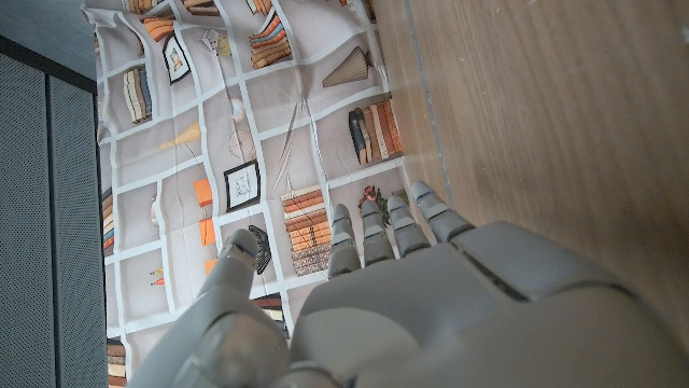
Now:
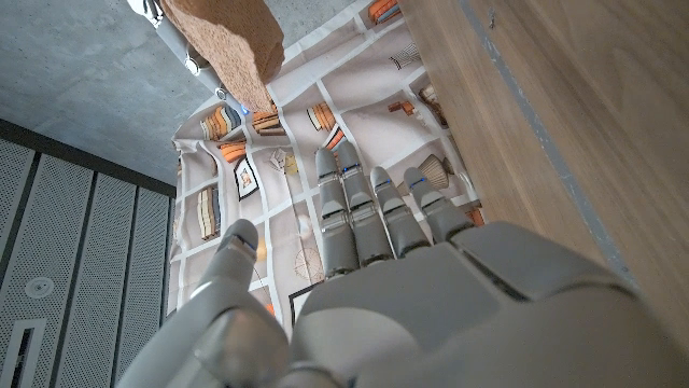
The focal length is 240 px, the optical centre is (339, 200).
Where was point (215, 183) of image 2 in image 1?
[142, 65]
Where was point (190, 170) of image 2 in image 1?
[110, 48]
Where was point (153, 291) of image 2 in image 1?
[87, 192]
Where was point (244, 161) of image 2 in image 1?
[173, 39]
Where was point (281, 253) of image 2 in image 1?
[215, 134]
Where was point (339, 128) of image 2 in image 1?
[276, 13]
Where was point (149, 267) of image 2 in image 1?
[78, 168]
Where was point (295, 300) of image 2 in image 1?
[230, 176]
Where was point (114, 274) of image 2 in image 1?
[35, 169]
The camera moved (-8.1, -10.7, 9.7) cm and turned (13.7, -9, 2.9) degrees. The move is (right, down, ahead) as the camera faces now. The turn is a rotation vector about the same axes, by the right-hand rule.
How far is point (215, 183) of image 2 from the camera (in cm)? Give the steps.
Match in image 1: (142, 65)
Lens distortion: small, but non-square pixels can throw off triangulation
Estimated depth ≈ 78.5 cm
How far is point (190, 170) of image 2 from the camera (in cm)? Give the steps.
Match in image 1: (110, 48)
Lens distortion: small, but non-square pixels can throw off triangulation
Estimated depth ≈ 84.2 cm
